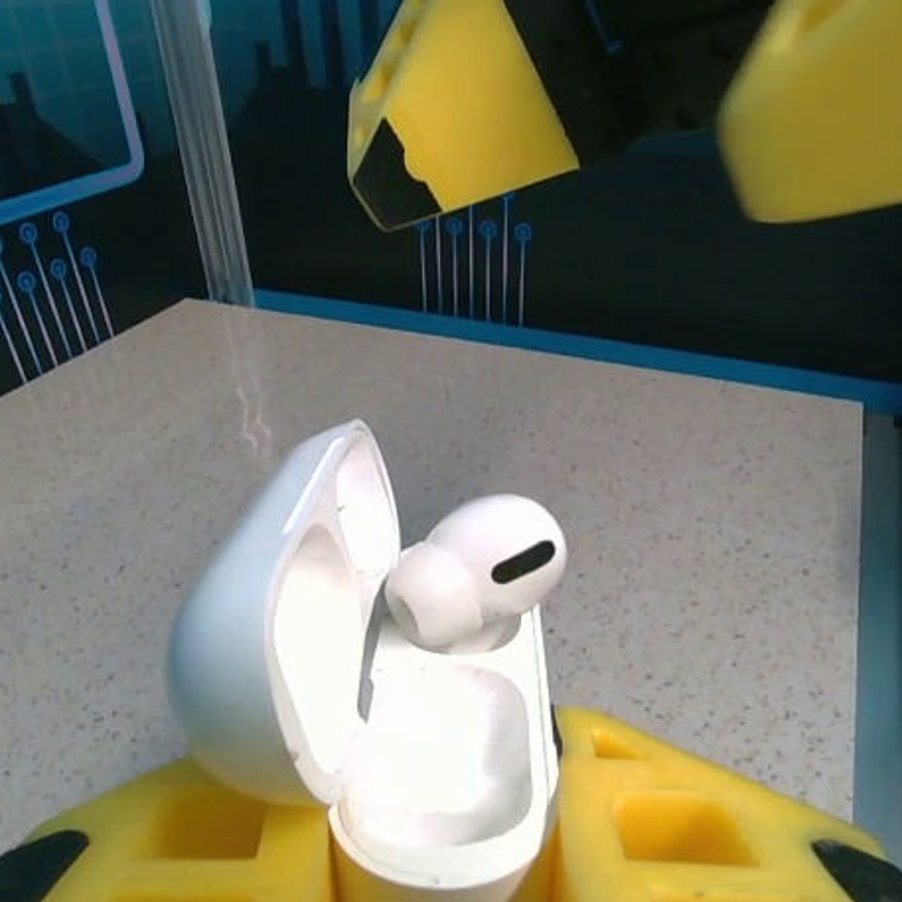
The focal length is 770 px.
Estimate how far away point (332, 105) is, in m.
0.759
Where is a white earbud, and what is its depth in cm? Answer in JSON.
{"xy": [490, 561], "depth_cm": 8.9}
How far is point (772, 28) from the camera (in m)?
0.084
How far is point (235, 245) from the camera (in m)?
0.882
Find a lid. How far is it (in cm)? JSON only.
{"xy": [267, 646], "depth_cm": 5.8}
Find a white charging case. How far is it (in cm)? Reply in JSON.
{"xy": [429, 739], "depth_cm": 7.6}
